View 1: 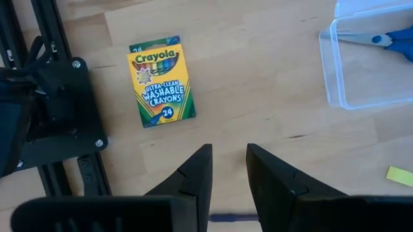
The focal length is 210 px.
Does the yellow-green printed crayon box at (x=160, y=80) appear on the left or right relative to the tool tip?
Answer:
Left
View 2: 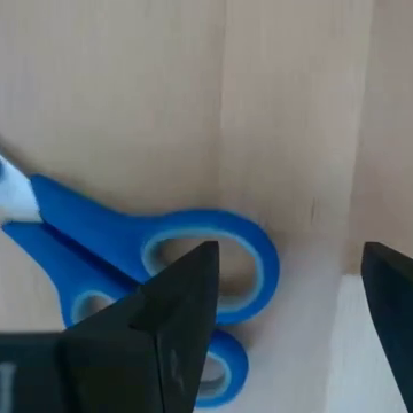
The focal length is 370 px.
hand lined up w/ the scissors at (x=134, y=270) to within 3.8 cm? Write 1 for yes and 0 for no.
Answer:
0
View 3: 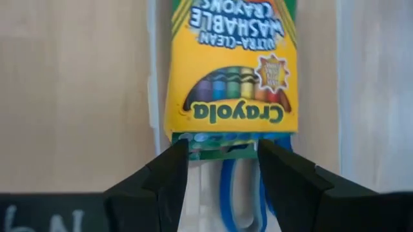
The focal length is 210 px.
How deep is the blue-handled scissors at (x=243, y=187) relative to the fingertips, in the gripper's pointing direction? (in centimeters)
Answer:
About 2.9 cm
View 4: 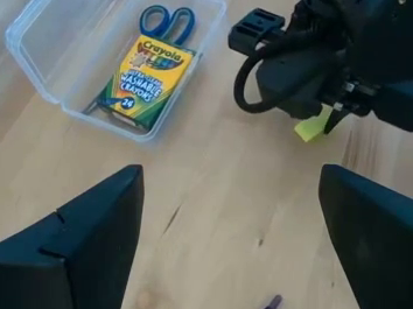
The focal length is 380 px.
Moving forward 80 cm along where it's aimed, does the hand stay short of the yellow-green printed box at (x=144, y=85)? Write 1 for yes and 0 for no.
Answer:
0
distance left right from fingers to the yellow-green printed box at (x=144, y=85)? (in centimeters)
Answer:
6.9 cm to the left
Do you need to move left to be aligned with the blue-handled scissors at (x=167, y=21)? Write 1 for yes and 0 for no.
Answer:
1
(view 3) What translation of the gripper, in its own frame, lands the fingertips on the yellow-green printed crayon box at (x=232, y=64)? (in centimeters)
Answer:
0.4 cm to the right, 4.2 cm up, 1.9 cm forward
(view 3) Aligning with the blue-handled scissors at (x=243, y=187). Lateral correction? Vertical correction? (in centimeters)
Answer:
1.7 cm to the right, 4.7 cm down
